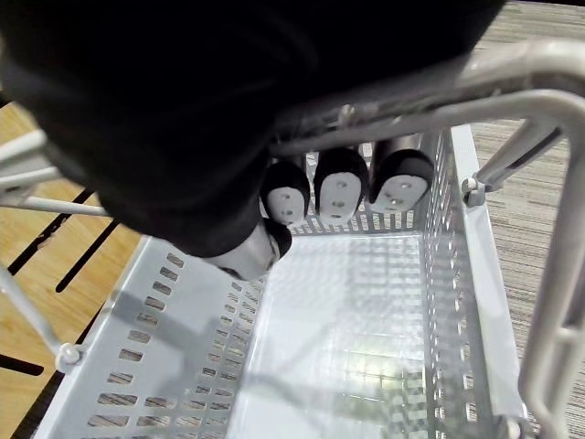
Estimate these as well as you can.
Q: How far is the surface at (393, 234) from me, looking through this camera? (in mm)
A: 359mm
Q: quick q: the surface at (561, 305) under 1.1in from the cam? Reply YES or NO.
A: NO
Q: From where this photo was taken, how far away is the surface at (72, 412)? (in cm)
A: 18.7cm
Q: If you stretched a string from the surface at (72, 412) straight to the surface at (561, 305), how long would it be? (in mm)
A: 267mm
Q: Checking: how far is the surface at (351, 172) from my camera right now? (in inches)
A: 3.2in
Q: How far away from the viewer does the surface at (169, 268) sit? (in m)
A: 0.252m
